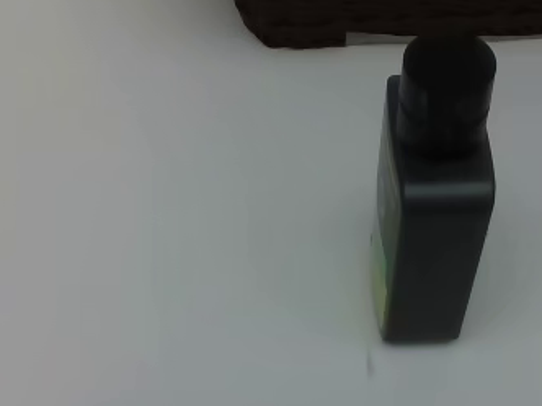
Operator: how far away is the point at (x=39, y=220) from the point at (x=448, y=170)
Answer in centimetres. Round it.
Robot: Straight line: 21 cm.
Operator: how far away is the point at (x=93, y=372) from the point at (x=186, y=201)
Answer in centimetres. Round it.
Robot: Straight line: 10 cm.
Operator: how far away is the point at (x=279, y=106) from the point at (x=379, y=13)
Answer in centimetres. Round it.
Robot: Straight line: 7 cm.
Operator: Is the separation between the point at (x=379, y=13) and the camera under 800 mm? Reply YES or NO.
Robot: YES
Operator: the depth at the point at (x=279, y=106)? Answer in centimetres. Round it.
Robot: Close to 50 cm.
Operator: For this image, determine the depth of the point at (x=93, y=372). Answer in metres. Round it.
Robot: Maybe 0.41 m.
